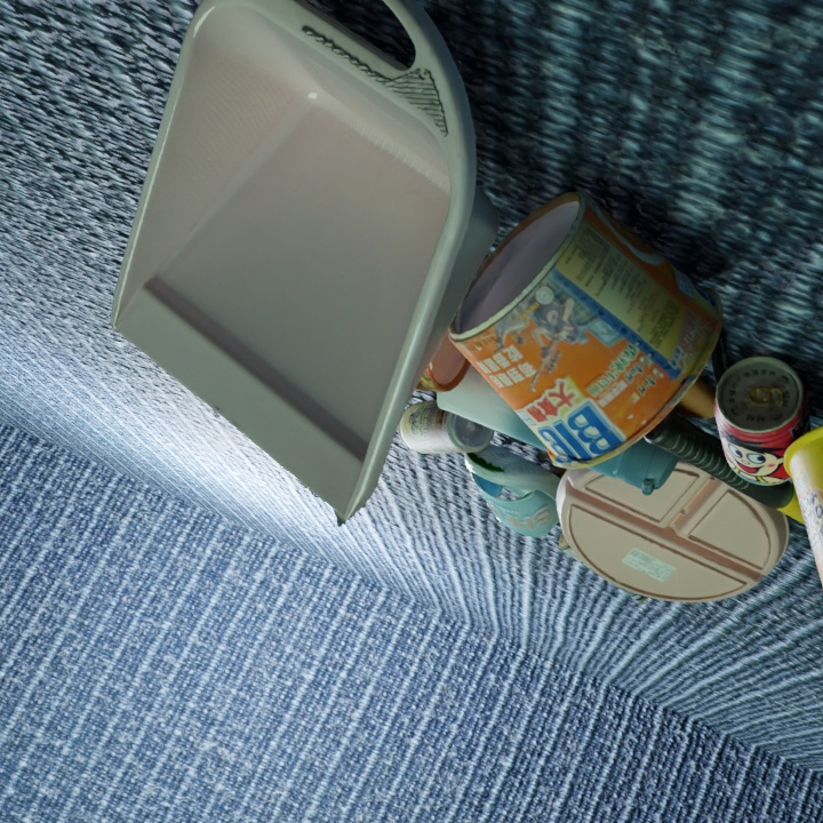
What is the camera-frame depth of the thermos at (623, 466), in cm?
93.2
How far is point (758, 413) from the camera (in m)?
0.730
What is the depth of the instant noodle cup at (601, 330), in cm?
65.5
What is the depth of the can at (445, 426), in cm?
111.5
